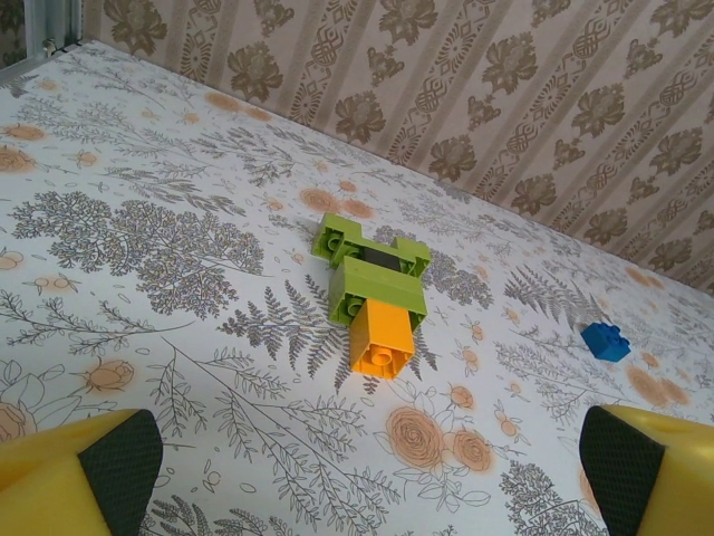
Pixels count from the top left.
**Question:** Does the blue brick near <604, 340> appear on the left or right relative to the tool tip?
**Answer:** Right

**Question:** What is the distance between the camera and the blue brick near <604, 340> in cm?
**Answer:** 42.1 cm

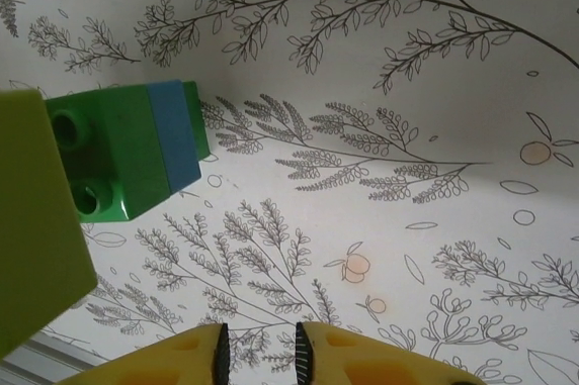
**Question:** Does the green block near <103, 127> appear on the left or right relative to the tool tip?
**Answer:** Left

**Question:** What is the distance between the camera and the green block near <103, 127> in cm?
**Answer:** 9.3 cm

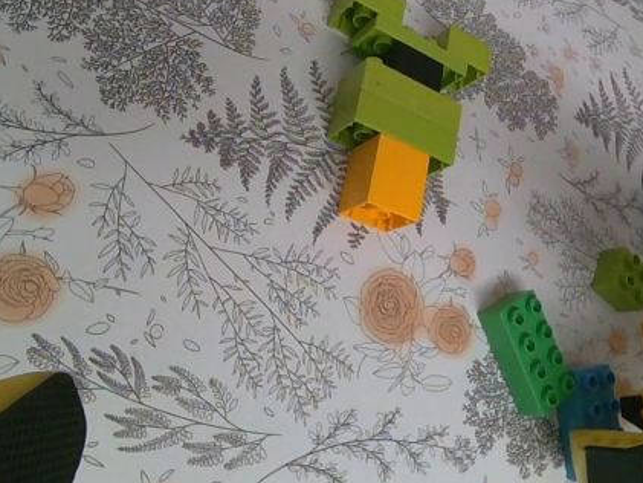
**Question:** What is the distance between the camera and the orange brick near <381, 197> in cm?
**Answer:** 29.4 cm

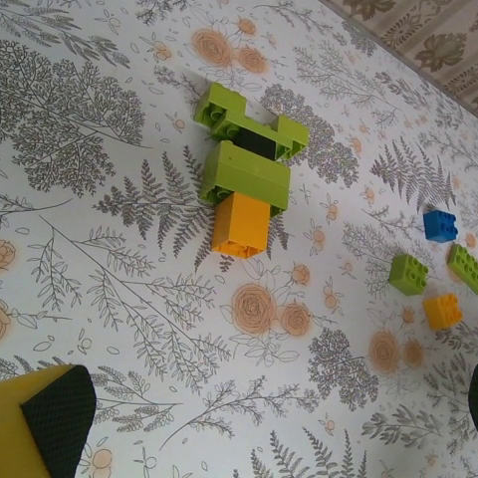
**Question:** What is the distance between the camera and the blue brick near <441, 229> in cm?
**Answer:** 44.3 cm

